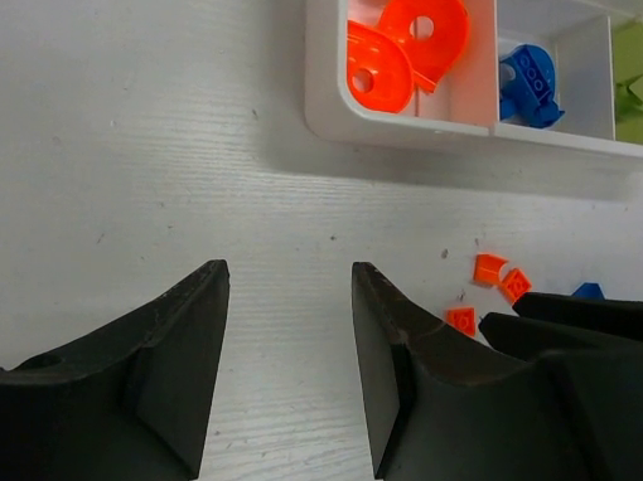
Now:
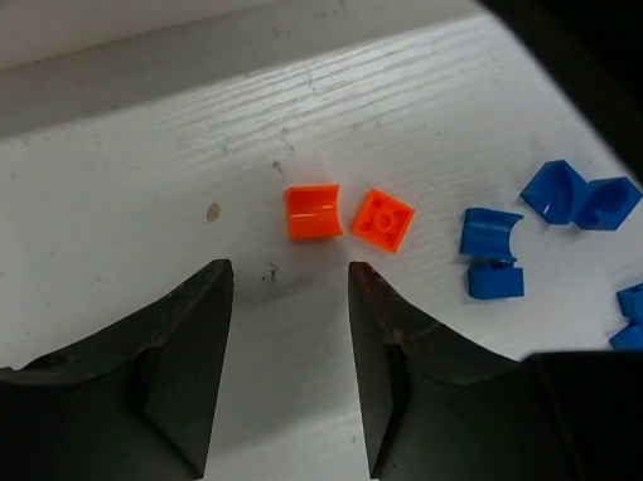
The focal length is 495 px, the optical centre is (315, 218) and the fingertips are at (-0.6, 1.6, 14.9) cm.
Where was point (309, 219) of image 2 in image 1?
[486, 272]
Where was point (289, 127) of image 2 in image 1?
[486, 223]
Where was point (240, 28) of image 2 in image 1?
[476, 165]
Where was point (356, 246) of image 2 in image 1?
[500, 294]
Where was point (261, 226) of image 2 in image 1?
[462, 269]
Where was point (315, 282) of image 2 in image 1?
[481, 307]
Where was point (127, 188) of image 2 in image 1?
[411, 226]
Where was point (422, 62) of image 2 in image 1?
[545, 212]
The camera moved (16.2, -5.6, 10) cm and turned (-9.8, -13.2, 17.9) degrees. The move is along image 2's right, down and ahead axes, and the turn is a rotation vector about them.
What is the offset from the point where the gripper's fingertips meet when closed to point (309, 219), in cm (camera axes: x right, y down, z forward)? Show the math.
Match in image 1: (486, 272)
Lens distortion: small
Without the rotation = (486, 272) rotated by (9.8, 13.2, -17.9) degrees = (623, 108)
Disparity in x = 623 - 309 = 314 px
Pixels from centre = 623 - 315 = 308 px
Depth = (focal length × move right - pixels from centre × move ahead) / disparity = (495 × 16.2 - 308 × 10) / 314 = (8019 - 3080) / 314 = 4939 / 314 = 15.7 cm
Right of the camera = (x - centre x) × depth / focal length = (309 - 315) × 15.7 / 495 = -0.2 cm
Down from the camera = (y - centre y) × depth / focal length = (219 - 218) × 15.7 / 495 = 0.0 cm
Offset = (right, down, depth) - fingertips = (-0.2, 0.0, 15.7) - (-0.6, 1.6, 14.9) = (0.4, -1.6, 0.8) cm
Is that point where the fingertips would close? no
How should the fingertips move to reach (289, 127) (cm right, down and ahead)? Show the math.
Match in image 1: (486, 223)
Lens distortion: small
Without the rotation = (486, 223) rotated by (9.8, 13.2, -17.9) degrees = (610, 54)
Disparity in x = 610 - 289 = 321 px
Pixels from centre = 610 - 315 = 295 px
Depth = (focal length × move right - pixels from centre × move ahead) / disparity = (495 × 16.2 - 295 × 10) / 321 = (8019 - 2950) / 321 = 5069 / 321 = 15.8 cm
Right of the camera = (x - centre x) × depth / focal length = (289 - 315) × 15.8 / 495 = -0.8 cm
Down from the camera = (y - centre y) × depth / focal length = (127 - 218) × 15.8 / 495 = -2.9 cm
Offset = (right, down, depth) - fingertips = (-0.8, -2.9, 15.8) - (-0.6, 1.6, 14.9) = (-0.2, -4.5, 0.9) cm
Is that point where the fingertips would close? no
